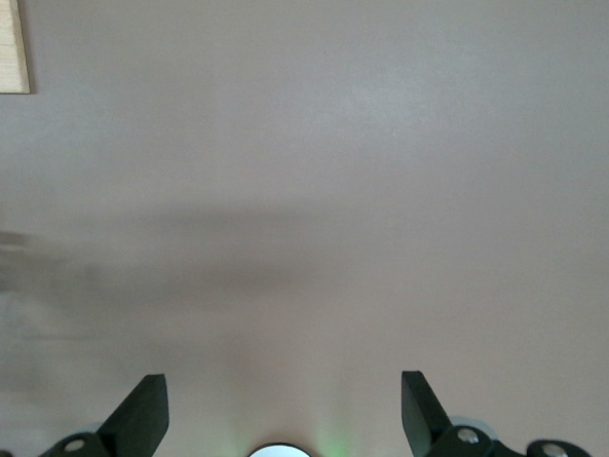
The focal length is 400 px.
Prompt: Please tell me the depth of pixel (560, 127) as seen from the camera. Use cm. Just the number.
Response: 58.6

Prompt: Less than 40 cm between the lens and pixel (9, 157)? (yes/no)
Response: no

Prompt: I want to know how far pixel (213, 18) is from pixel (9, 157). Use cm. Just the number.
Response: 38.5

